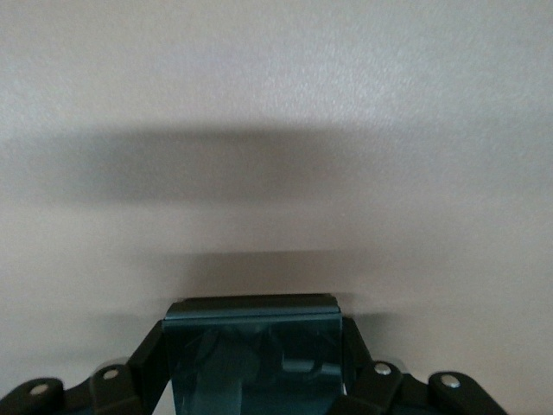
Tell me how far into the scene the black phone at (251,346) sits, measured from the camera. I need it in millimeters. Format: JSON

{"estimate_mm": 135}

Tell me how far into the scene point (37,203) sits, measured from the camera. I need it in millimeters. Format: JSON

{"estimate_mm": 135}

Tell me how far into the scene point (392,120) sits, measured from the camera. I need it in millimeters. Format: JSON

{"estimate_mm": 124}

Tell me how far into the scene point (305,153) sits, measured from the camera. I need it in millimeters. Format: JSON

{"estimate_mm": 128}

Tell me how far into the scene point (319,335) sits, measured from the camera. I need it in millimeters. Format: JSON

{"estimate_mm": 135}

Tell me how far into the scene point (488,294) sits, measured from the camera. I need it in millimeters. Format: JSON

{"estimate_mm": 139}

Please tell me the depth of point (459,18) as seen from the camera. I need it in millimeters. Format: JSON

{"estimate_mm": 115}

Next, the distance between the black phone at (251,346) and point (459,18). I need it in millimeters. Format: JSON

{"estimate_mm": 144}

